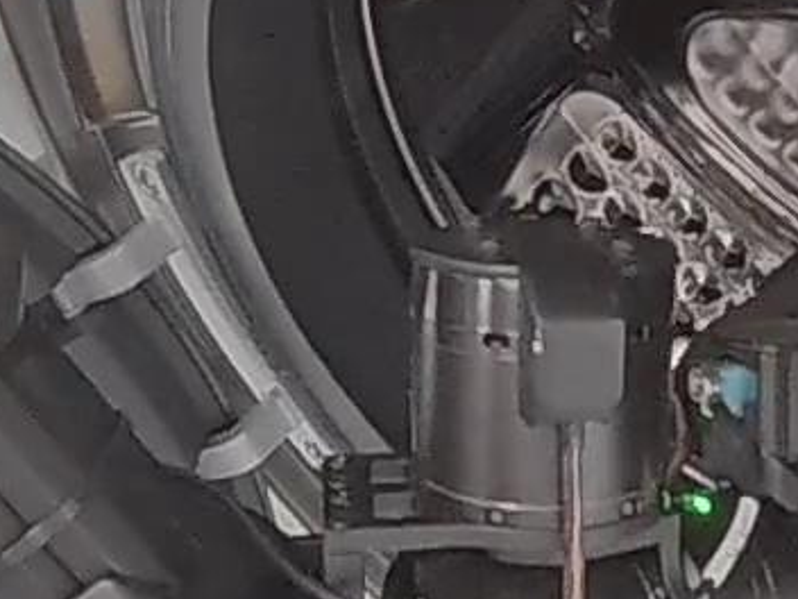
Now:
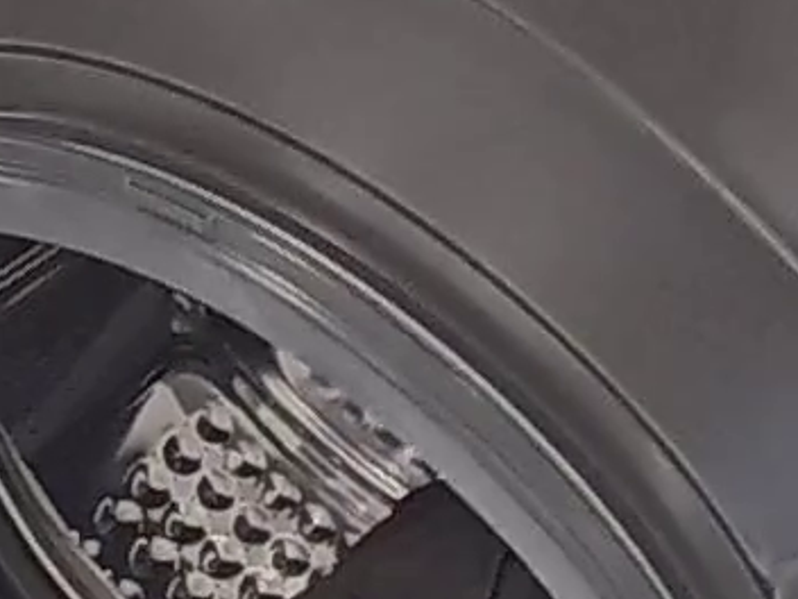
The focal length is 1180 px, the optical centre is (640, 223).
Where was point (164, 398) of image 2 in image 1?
[562, 119]
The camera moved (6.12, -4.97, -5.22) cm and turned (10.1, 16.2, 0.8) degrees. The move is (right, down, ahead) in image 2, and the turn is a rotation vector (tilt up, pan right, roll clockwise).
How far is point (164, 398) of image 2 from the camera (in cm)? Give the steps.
Same point in image 1: (562, 119)
Lens distortion: too large to triangulate
Estimated depth ≈ 61.0 cm
